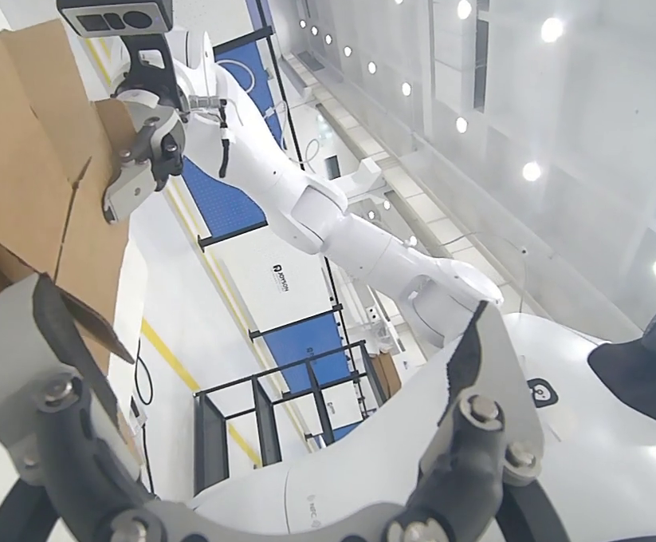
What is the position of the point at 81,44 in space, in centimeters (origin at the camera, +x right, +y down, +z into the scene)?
(-153.1, -142.9, 219.6)

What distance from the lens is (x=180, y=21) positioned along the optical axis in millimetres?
2433

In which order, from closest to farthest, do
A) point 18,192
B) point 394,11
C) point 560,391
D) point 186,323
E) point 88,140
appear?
point 18,192 → point 88,140 → point 560,391 → point 186,323 → point 394,11

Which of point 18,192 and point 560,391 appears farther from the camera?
point 560,391

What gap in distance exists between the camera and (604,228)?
409.4cm

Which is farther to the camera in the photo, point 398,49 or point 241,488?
point 398,49

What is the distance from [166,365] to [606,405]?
1.997 m

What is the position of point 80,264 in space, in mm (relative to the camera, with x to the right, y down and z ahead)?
(-131, -4, 187)

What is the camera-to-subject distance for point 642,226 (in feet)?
12.241

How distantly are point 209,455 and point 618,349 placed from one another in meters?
2.035

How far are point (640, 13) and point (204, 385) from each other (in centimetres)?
430.8

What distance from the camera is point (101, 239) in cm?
21.8

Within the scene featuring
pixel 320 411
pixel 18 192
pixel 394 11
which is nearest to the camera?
pixel 18 192

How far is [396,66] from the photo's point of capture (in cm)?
608.6

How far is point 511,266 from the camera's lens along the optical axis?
5424 millimetres

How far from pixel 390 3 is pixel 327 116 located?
1899mm

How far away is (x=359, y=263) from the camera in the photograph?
615 mm

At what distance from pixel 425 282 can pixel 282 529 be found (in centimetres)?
40.9

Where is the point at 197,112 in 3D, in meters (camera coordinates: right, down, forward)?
(-0.126, -0.153, 0.359)

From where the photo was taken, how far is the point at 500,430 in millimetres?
82

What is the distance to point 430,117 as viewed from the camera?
5770mm

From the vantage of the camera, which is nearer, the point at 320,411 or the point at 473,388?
the point at 473,388

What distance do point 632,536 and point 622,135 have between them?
426.0cm
